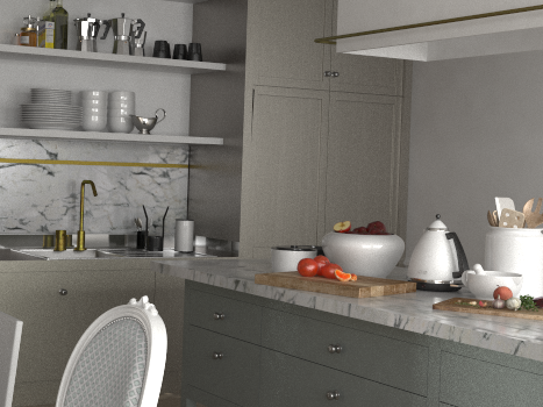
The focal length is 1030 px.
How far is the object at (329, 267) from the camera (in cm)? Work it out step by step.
Endpoints: (297, 268), (356, 276)
Actual size ~ 18.5 cm
Apparent size = sqrt((356 - 297)**2 + (276 - 268)**2) = 60 px
Depth = focal length * actual size / apparent size = 1030 * 18.5 / 60 = 317.6 cm
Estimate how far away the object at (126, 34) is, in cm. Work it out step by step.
Endpoints: (102, 35), (146, 35)
Actual size ~ 21.1 cm
Apparent size = 146 - 102 = 44 px
Depth = focal length * actual size / apparent size = 1030 * 21.1 / 44 = 493.9 cm
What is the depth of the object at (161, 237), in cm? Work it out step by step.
Endpoints: (136, 233), (194, 237)
Actual size ~ 28.8 cm
Apparent size = sqrt((194 - 136)**2 + (237 - 233)**2) = 58 px
Depth = focal length * actual size / apparent size = 1030 * 28.8 / 58 = 511.4 cm
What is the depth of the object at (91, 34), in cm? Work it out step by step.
Endpoints: (88, 13), (88, 51)
Actual size ~ 18.5 cm
Apparent size = 51 - 13 = 38 px
Depth = focal length * actual size / apparent size = 1030 * 18.5 / 38 = 501.4 cm
